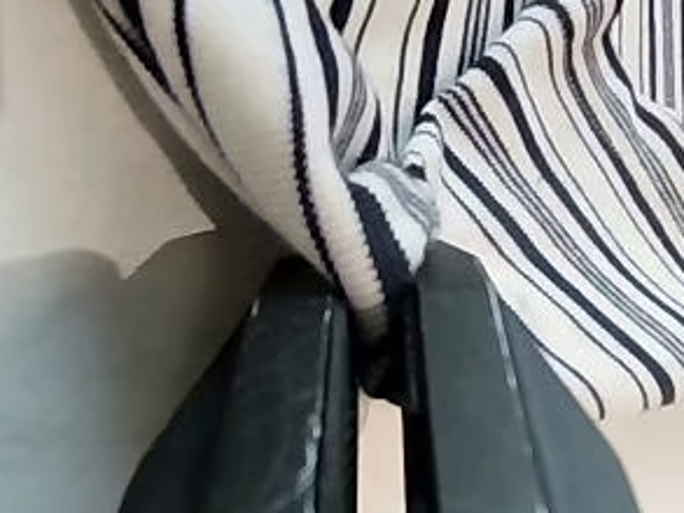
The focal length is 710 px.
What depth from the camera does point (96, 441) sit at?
3.22 inches

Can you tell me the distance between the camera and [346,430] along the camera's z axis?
68 millimetres

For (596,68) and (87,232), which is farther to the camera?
(596,68)

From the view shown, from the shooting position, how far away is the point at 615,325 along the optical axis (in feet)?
0.42

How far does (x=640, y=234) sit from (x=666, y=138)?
2.8 cm

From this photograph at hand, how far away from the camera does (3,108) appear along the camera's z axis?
0.08 m

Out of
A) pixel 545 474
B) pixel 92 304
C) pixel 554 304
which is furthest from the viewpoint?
pixel 554 304

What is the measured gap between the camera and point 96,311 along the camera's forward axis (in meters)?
0.08

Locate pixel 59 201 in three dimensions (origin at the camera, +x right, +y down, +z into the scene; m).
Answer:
(-0.031, -0.006, 0.081)

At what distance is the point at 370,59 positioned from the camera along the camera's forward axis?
0.355 feet

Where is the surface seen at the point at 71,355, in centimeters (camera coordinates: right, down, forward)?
(-3.0, 1.1, 8.1)

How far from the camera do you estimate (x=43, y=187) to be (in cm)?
8.0

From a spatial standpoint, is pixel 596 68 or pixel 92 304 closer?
pixel 92 304

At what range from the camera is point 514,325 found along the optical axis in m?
0.07

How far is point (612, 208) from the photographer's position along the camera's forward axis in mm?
137

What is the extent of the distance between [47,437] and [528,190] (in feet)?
0.28

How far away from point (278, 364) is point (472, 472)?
2.0cm

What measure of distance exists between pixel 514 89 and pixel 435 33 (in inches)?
0.69

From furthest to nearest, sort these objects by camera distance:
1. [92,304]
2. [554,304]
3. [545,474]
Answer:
[554,304]
[92,304]
[545,474]

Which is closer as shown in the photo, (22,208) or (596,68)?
(22,208)

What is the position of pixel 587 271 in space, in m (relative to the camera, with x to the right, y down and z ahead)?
(0.046, 0.003, 0.129)

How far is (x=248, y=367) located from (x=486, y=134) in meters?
0.07

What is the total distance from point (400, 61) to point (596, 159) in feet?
0.16
